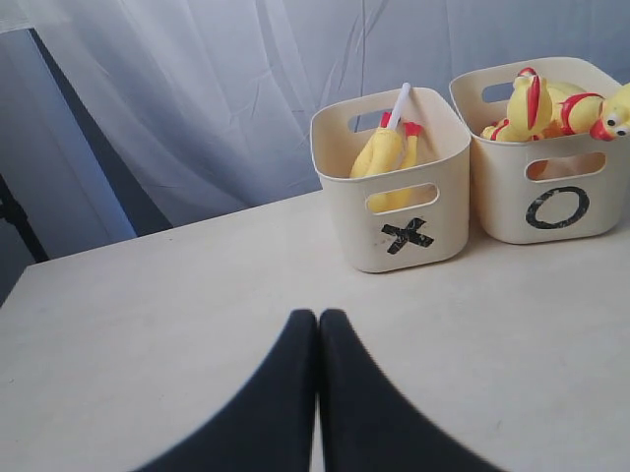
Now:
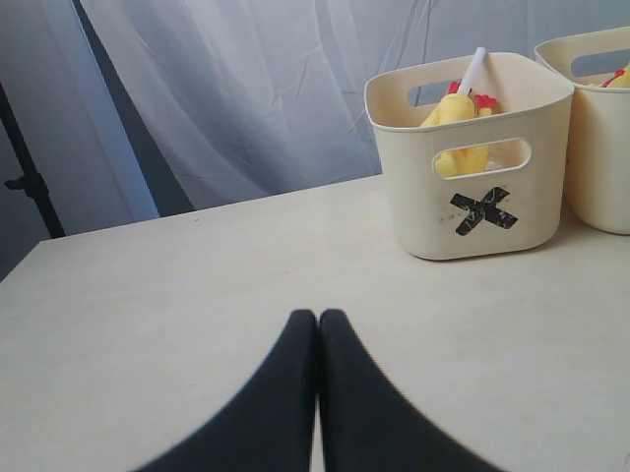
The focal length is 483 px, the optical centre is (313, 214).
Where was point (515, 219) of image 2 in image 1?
[432, 240]
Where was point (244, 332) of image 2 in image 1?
[223, 346]
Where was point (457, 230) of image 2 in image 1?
[388, 251]
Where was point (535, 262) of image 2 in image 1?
[449, 271]
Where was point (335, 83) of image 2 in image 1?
[285, 103]
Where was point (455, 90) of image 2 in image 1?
[385, 124]
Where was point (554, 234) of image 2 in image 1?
[464, 247]
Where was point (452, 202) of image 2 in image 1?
[382, 230]
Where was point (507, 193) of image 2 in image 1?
[424, 221]
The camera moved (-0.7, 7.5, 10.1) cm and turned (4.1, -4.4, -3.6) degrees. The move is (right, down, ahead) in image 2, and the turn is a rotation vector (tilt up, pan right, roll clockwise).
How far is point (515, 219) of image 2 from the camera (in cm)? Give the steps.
Same point in image 1: (432, 240)
Lens distortion: small
Corrected for the turn = (432, 240) rotated by (-4.1, 4.4, 3.6) degrees = (470, 285)
Shift in y = 285 - 219 = 66 px
Pixels from centre = 285 - 214 = 71 px
Depth = (focal length * move down - pixels from centre * move ahead) / shift = (483 * 7.5 - 71 * 10.1) / 66 = (3622.5 - 717.1) / 66 = 2905.4 / 66 = 44.0 cm
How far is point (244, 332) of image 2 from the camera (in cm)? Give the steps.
Same point in image 1: (223, 346)
Lens distortion: small
Corrected for the turn = (223, 346) rotated by (-4.1, 4.4, 3.6) degrees = (250, 377)
Shift in y = 377 - 332 = 45 px
Pixels from centre = 377 - 214 = 163 px
Depth = (focal length * move down - pixels from centre * move ahead) / shift = (483 * 7.5 - 163 * 10.1) / 45 = (3622.5 - 1646.3) / 45 = 1976.2 / 45 = 43.9 cm
